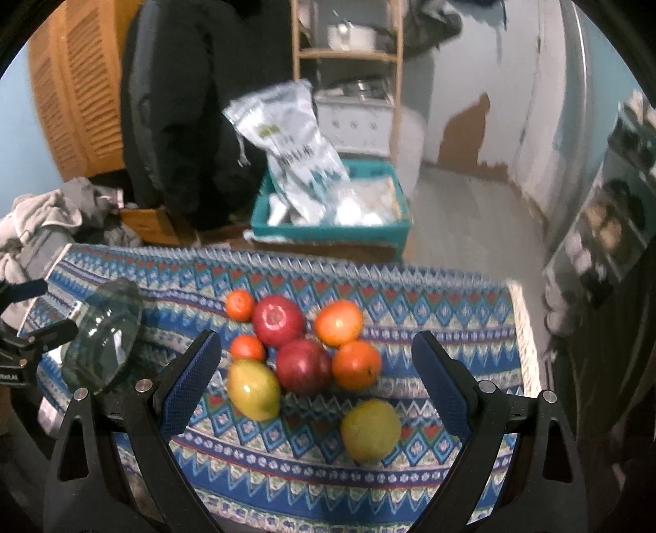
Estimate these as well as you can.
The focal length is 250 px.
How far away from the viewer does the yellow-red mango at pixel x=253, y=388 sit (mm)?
I'd estimate 248 millimetres.
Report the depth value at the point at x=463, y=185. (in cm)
I'd estimate 129.6 centimetres.
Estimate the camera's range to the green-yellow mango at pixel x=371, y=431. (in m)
About 0.212 metres.
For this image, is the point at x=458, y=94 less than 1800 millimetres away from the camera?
yes
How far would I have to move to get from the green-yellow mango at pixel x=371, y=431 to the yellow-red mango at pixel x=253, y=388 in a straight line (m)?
It comes to 0.134 metres.
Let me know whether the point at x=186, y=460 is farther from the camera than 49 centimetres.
no
